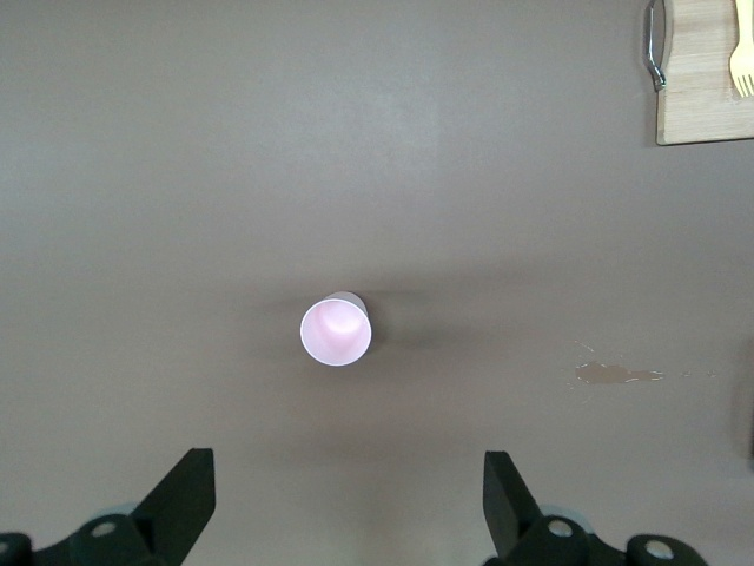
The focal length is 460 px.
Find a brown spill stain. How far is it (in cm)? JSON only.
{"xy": [593, 372], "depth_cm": 58.4}
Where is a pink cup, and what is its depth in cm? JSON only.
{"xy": [336, 329], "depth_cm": 55.6}
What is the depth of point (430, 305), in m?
0.569
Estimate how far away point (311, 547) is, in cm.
65.1
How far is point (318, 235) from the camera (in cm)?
55.1
